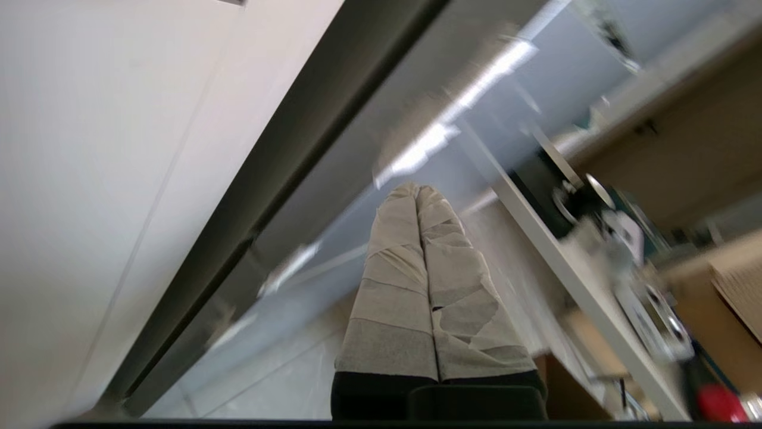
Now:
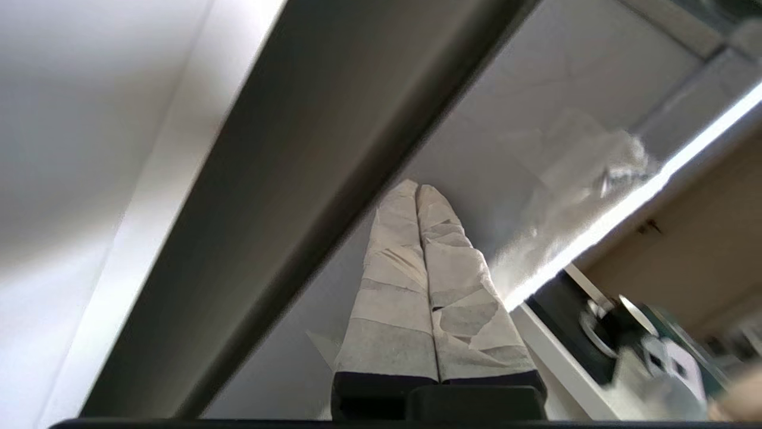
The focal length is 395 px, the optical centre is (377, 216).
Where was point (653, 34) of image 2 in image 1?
out of view
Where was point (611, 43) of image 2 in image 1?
out of view
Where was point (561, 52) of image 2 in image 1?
out of view
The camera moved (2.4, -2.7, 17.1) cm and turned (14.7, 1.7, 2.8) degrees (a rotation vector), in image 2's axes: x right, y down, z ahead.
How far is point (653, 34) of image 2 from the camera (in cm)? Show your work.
In image 1: out of view, so can't triangulate
Depth by eye ≈ 12.2 cm
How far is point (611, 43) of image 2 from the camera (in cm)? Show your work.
In image 1: out of view, so can't triangulate
Depth by eye ≈ 12.6 cm
